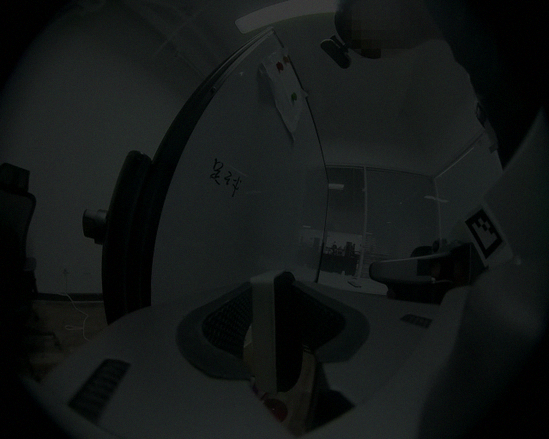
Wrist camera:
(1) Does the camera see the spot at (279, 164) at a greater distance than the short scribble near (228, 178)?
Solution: Yes
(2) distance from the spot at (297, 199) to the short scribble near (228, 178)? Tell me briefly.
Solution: About 268 millimetres, straight-line.
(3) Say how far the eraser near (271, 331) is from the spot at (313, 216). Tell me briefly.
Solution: approx 597 millimetres
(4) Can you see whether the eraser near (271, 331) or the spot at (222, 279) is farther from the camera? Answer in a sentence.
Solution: My answer is the spot at (222, 279).
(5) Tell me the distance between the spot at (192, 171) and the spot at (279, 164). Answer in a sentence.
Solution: I'd say 192 millimetres.
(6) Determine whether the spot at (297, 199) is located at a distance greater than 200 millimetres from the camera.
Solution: Yes
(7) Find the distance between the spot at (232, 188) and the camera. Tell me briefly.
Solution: Somewhere near 155 millimetres.
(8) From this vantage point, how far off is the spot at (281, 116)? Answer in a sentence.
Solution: The depth is 248 millimetres.
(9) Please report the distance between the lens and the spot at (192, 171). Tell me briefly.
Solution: About 106 millimetres.
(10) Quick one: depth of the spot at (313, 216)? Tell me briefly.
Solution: Looks like 634 millimetres.
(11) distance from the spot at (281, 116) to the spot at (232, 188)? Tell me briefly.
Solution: Estimated: 229 millimetres.
